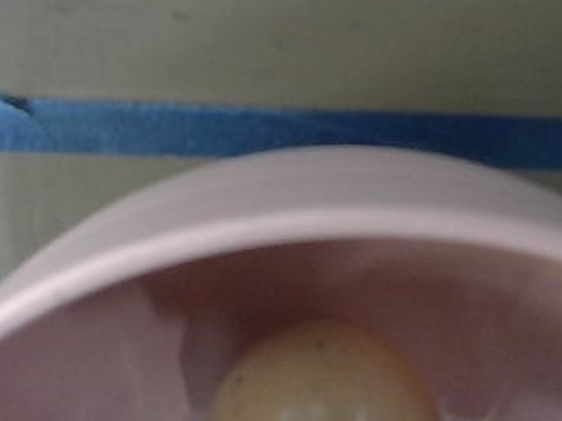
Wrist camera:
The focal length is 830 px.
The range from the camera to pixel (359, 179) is 10 cm.
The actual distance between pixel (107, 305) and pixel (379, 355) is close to 4 cm.
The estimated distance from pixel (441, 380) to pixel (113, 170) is 7 cm.
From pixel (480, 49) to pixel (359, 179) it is 4 cm.
